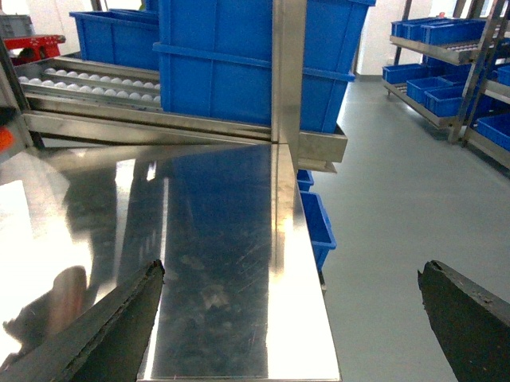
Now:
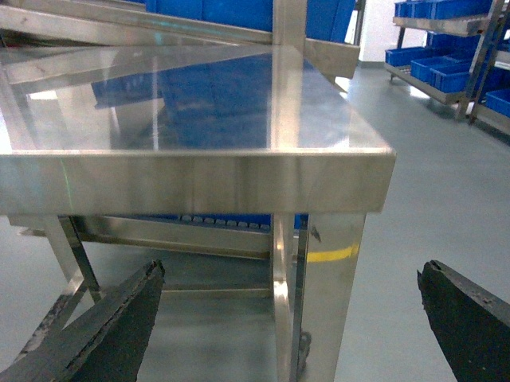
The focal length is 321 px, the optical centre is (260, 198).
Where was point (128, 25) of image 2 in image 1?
[146, 126]
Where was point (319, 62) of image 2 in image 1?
[312, 150]
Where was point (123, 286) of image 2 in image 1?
on the gripper
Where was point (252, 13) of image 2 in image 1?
[253, 109]
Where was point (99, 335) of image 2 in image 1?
on the gripper
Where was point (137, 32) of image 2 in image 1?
[154, 132]
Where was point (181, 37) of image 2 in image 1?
[191, 135]
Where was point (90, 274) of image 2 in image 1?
hidden
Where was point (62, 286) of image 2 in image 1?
hidden
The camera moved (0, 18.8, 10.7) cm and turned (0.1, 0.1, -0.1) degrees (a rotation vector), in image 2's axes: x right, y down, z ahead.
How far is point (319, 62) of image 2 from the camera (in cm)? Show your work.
Same point in image 1: (312, 150)
Lens distortion: small
Corrected for the turn = (312, 150) rotated by (-0.1, -0.1, 0.1) degrees = (311, 151)
Shift in y = 151 - 62 = 89 px
Pixels from centre = 151 - 198 = -47 px
Depth = (focal length × move down - pixels from centre × move ahead) / shift = (321 × 18.8 - (-47) × 10.7) / 89 = (6034.8 - (-502.9)) / 89 = 6537.7 / 89 = 73.5 cm
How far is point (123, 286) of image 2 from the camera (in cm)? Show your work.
Same point in image 1: it moves with the camera, so can't triangulate
Estimated depth ≈ 8.7 cm
